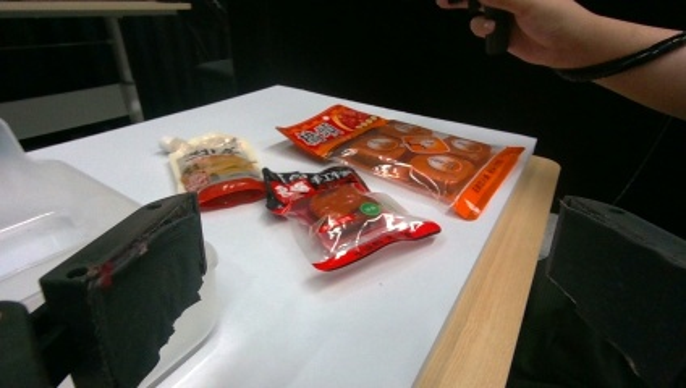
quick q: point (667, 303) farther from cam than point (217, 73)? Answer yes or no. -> no
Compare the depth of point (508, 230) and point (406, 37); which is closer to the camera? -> point (508, 230)
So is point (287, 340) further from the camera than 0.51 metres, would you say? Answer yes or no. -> no
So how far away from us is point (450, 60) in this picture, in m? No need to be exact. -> 1.12 metres
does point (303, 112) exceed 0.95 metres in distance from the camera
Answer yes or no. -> no
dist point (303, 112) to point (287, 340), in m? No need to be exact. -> 0.44 metres
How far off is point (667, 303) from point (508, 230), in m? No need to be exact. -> 0.30 metres
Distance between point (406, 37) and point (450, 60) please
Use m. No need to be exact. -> 0.18 metres
